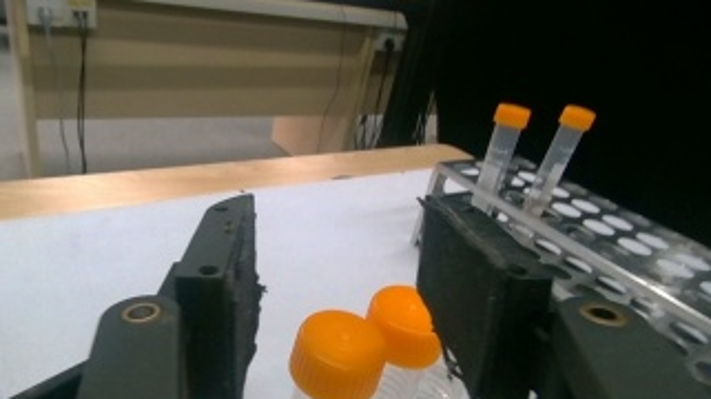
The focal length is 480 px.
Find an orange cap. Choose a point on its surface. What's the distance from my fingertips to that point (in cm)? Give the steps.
Where the fingertips would meet: at (332, 236), depth ≈ 11.2 cm
Orange cap: at (337, 355), depth ≈ 10.4 cm
Forward = object depth - fingertip depth = 10.4 - 11.2 = -0.8 cm
Right of the fingertips ≈ 0.1 cm
Down from the fingertips ≈ 2.6 cm
Total distance = √(forward² + right² + down²) = √((-0.8)² + 0.1² + 2.6²) = 2.7 cm
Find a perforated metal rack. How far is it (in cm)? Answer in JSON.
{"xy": [614, 256], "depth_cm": 27.6}
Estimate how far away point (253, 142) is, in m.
2.456
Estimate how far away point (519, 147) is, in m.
1.294
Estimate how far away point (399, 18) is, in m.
1.731
